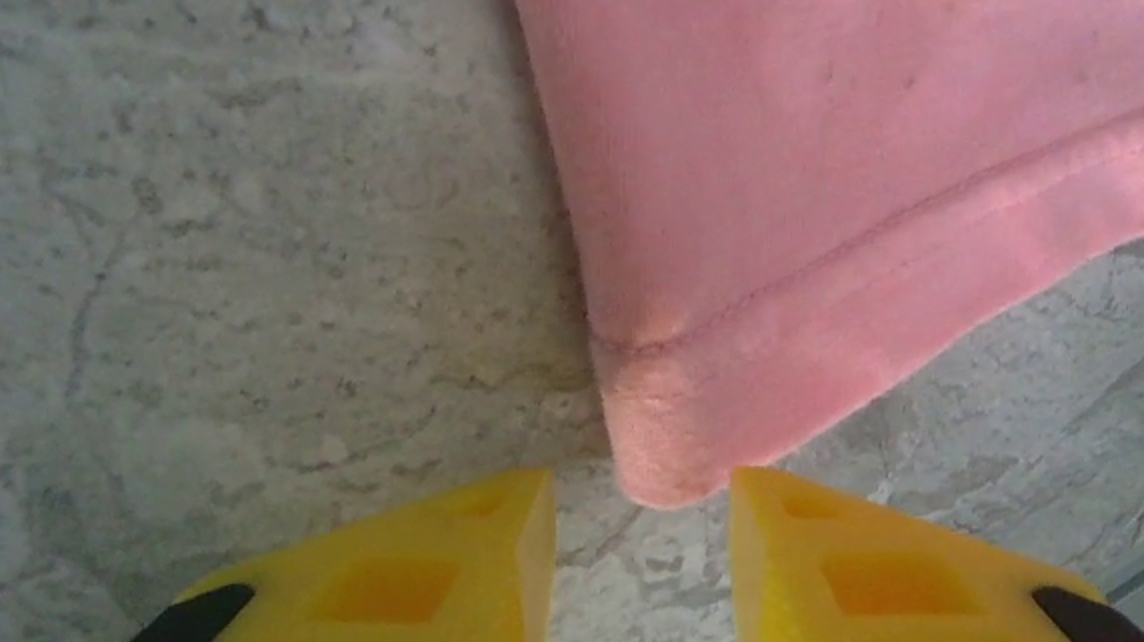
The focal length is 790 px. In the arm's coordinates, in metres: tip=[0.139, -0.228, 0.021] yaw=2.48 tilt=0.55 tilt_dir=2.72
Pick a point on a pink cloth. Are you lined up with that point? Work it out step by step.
Pink cloth: at (889, 13)
Spot straight below the gripper: (611, 476)
Error right in the picture ≈ 0.039 m
Error up in the picture ≈ 0.056 m
Picture right, in the arm's axes = (cos(yaw), sin(yaw)) = (cos(2.48), sin(2.48)) = (-0.789, 0.614)
Picture up, in the arm's axes = (-sin(yaw), cos(yaw)) = (-0.614, -0.789)
Move = error right * picture right + error up * picture up = 0.039 * (-0.789, 0.614) + 0.056 * (-0.614, -0.789) = (-0.065, -0.020) m
New position = tip + move = (0.139, -0.228) + (-0.065, -0.020) = (0.074, -0.248) m
Distance to move = sqrt((-0.065)^2 + (-0.020)^2) = 0.068 m
Lined up (within 0.02 m)? 0.068 >= 0.02, so no
